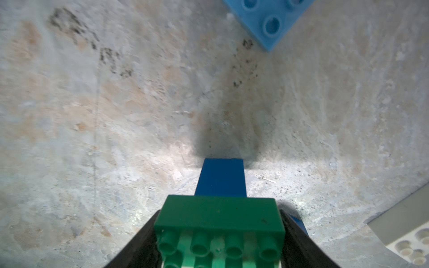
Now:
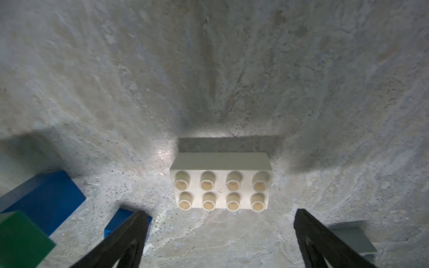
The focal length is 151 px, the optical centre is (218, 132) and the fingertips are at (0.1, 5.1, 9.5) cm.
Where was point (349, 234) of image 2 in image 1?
out of view
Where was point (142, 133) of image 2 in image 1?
[360, 142]
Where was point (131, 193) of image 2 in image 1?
[301, 195]
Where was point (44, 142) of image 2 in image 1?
[253, 131]
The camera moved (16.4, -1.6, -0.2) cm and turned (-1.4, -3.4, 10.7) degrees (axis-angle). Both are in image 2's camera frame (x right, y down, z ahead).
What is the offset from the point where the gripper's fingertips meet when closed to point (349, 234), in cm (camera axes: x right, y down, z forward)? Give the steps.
In image 1: out of view, so can't triangulate
Depth ≈ 12.9 cm
Right of the camera ≈ 11.2 cm
Down from the camera ≈ 8.2 cm
Offset = (right, down, depth) - fingertips = (11.2, 8.2, 12.9) - (0.1, 5.1, 9.5) = (11.1, 3.1, 3.4) cm
Between the fingers? no
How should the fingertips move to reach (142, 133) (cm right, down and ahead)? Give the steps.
In image 1: (360, 142)
Lens distortion: small
Without the rotation = (360, 142) rotated by (1.4, 3.4, -10.7) degrees = (377, 110)
Shift in x = 377 - 142 = 235 px
Pixels from centre = 377 - 218 = 159 px
Depth = (focal length × move right - pixels from centre × move ahead) / shift = (151 × 16.4 - 159 × (-0.2)) / 235 = (2476.4 - (-31.8)) / 235 = 2508.2 / 235 = 10.7 cm
Right of the camera = (x - centre x) × depth / focal length = (142 - 218) × 10.7 / 151 = -5.4 cm
Down from the camera = (y - centre y) × depth / focal length = (133 - 132) × 10.7 / 151 = 0.1 cm
Offset = (right, down, depth) - fingertips = (-5.4, 0.1, 10.7) - (0.1, 5.1, 9.5) = (-5.5, -5.0, 1.2) cm
Between the fingers? no
